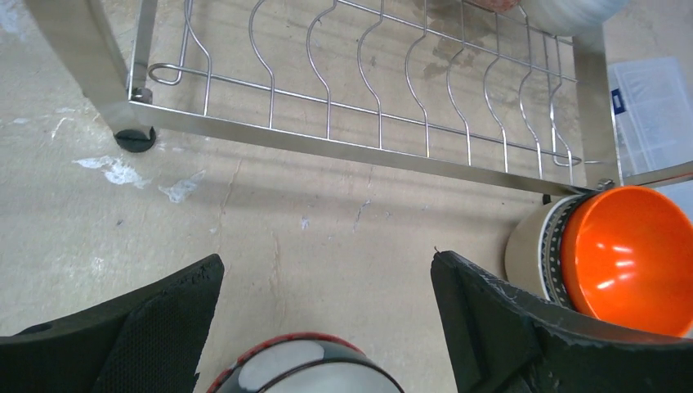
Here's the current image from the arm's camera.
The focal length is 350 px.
- forward reach from the jaw tips to the patterned bowl located at (539, 250): 68 millimetres
- left or right from the fingertips to the patterned bowl located at (539, 250): Right
